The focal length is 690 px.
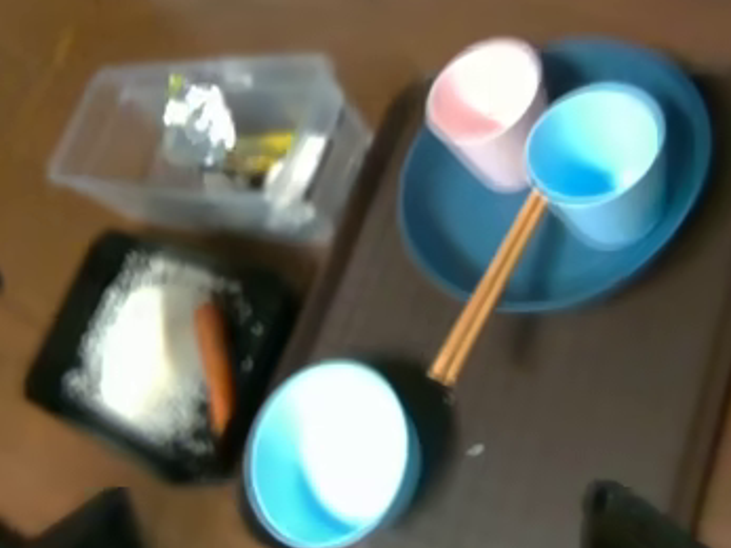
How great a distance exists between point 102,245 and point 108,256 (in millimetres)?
14

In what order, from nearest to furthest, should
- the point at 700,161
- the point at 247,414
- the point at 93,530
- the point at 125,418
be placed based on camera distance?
the point at 93,530 < the point at 700,161 < the point at 247,414 < the point at 125,418

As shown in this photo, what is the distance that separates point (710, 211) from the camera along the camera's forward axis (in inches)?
17.18

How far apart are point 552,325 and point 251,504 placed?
0.257 metres

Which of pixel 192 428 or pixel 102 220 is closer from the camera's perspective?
pixel 192 428

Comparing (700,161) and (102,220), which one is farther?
(102,220)

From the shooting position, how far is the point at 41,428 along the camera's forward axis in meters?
0.673

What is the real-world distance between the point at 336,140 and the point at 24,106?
637mm

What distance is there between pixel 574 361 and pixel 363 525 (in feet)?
0.553

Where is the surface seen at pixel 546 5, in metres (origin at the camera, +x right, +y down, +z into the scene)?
(0.150, -0.223, 0.576)

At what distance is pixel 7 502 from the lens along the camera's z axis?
2.145 ft

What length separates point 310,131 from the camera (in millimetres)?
522

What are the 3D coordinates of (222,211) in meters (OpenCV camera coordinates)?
(-0.123, -0.053, 0.583)

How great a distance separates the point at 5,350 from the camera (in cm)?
75.9

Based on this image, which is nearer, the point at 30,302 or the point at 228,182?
the point at 228,182

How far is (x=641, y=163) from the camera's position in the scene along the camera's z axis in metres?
0.408

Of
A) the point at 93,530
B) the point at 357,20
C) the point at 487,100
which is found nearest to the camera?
the point at 93,530

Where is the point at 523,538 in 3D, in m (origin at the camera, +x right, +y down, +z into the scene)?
(0.095, 0.159, 0.409)

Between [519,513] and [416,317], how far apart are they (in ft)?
0.518

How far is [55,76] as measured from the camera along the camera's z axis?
975mm

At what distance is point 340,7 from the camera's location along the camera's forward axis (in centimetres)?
71.4

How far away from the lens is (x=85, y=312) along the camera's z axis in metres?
0.689

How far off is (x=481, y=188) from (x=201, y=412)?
295 mm
